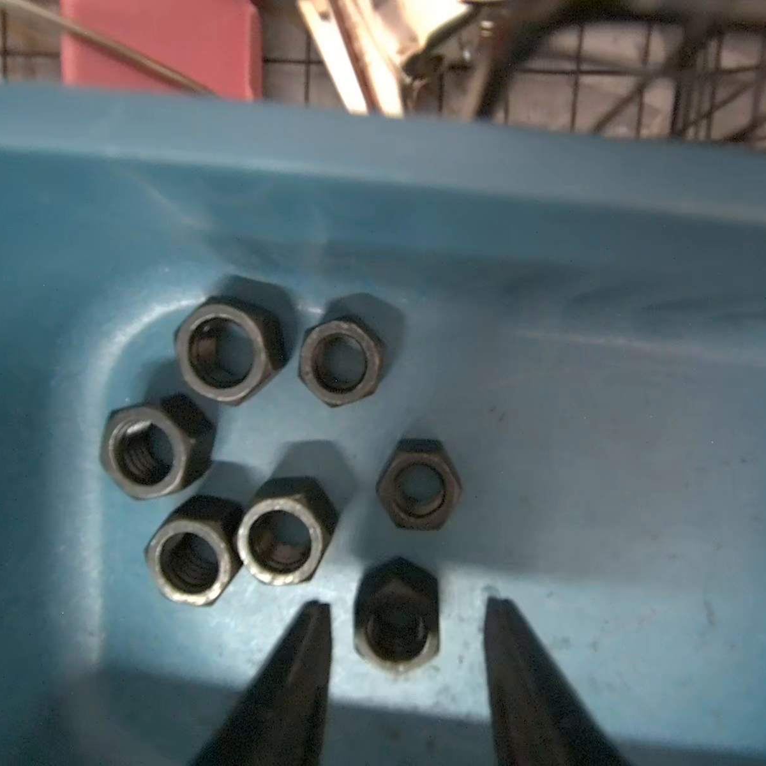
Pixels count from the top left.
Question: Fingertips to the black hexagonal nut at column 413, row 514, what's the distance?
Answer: Roughly 2.1 centimeters.

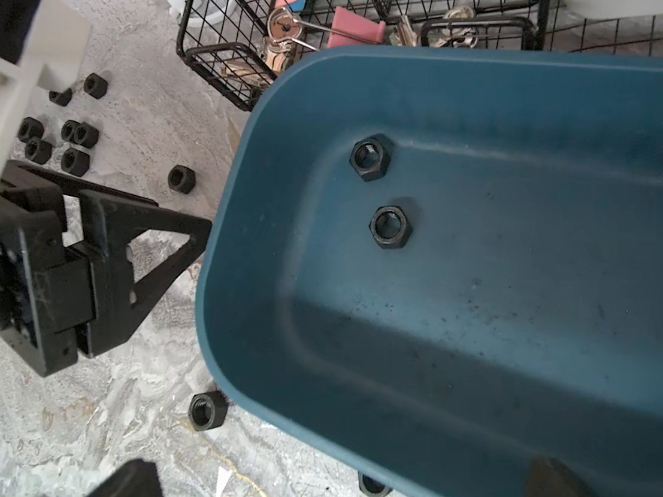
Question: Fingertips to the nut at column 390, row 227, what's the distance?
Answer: Roughly 15.4 centimeters.

